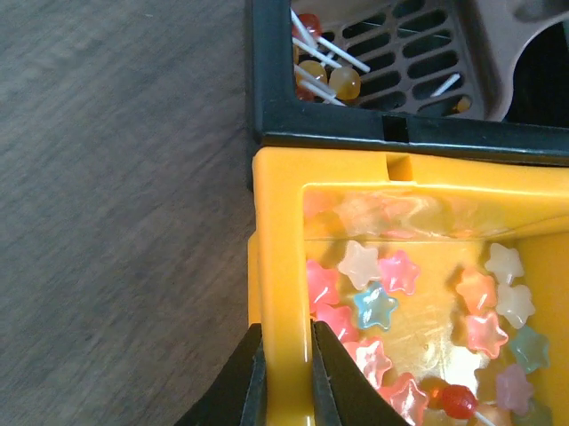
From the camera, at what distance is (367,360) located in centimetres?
13.6

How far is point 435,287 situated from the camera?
14.9 cm

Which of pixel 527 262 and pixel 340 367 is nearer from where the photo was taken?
pixel 340 367

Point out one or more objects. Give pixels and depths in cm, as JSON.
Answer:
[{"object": "orange bin", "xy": [276, 222], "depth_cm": 7.6}]

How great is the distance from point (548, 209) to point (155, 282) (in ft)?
0.462

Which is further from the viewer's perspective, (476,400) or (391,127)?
(476,400)

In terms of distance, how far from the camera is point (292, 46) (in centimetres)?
8.5

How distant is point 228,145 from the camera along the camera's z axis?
0.517 feet

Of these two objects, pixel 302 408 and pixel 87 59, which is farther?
pixel 87 59

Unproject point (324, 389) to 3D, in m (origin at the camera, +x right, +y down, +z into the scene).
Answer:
(0.006, 0.031, 0.062)

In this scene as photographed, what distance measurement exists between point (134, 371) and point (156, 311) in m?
0.023

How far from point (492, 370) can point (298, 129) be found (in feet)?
0.455

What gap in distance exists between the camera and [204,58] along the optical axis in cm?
16.3

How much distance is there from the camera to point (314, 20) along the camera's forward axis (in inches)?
6.43

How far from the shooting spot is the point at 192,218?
0.147 metres

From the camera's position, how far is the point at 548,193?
0.095m

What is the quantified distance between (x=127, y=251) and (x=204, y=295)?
0.114 ft

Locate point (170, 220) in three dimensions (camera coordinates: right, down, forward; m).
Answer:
(-0.049, 0.002, 0.144)
